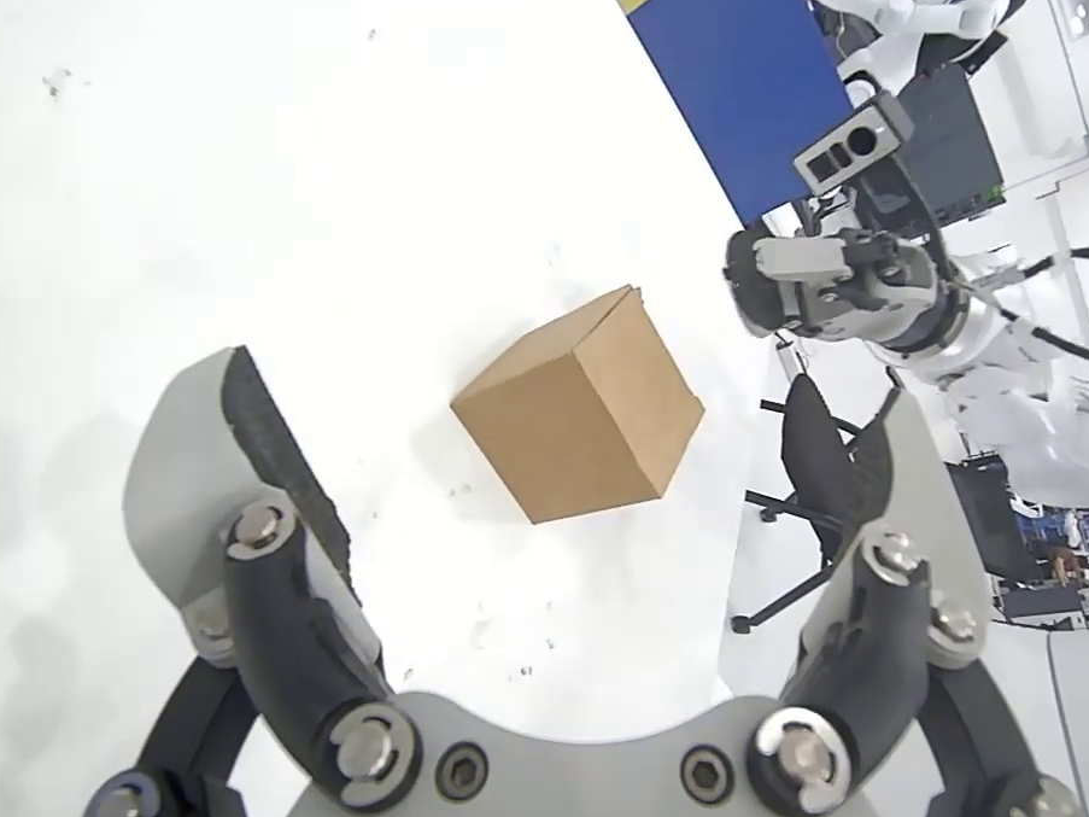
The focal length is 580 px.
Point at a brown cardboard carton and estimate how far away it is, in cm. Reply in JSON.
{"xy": [587, 415], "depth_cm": 25.7}
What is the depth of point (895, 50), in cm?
212.6
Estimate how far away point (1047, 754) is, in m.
0.341
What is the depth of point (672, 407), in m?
0.298
